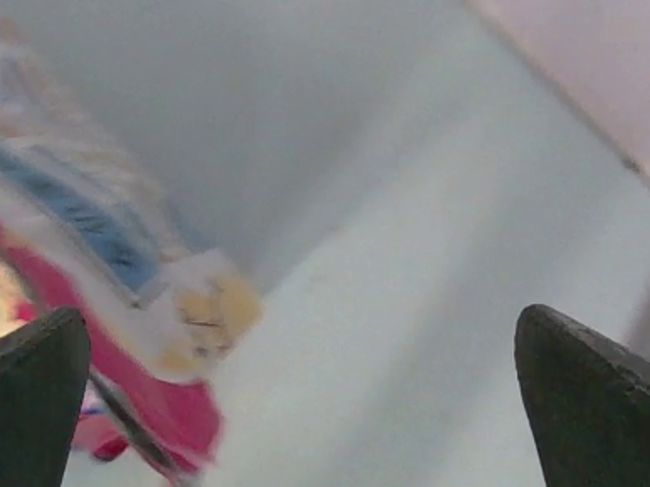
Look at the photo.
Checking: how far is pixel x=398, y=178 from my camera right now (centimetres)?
59.1 cm
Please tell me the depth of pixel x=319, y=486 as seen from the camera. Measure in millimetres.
490 mm
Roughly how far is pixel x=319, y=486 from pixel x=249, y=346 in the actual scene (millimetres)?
105 mm
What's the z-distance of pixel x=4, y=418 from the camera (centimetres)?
10.7 cm
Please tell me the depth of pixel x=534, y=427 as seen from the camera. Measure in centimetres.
13.9 cm
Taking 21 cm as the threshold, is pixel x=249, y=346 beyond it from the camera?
Yes
